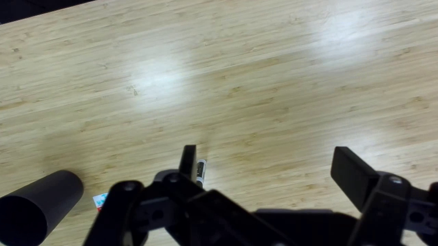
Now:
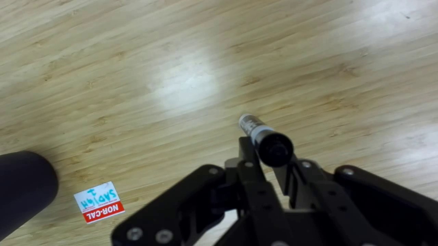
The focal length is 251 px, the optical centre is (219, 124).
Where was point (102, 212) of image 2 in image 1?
hidden
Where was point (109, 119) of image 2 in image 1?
[119, 156]
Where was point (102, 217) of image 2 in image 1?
hidden
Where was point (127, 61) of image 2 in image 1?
[132, 126]
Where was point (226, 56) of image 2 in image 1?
[187, 128]
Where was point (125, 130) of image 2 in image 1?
[128, 162]
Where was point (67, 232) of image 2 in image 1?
[85, 218]
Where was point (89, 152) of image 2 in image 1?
[105, 173]
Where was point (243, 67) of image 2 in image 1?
[196, 135]
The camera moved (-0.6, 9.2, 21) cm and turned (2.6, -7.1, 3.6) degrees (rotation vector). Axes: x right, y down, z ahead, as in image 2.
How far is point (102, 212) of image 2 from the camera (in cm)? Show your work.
Match in image 1: hidden, so can't triangulate
Depth ≈ 28.2 cm
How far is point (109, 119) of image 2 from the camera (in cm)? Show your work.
Match in image 1: (119, 156)
Lens distortion: small
With the camera's turn undone = (119, 156) rotated by (-2.6, 7.1, -3.6) degrees = (155, 171)
Disparity in y = 171 − 119 = 52 px
Pixels from centre = 171 − 124 = 47 px
Depth = (focal length × move down − pixels from centre × move ahead) / disparity = (251 × 9.2 − 47 × 21) / 52 = (2309.2 − 987) / 52 = 1322.2 / 52 = 25.4 cm
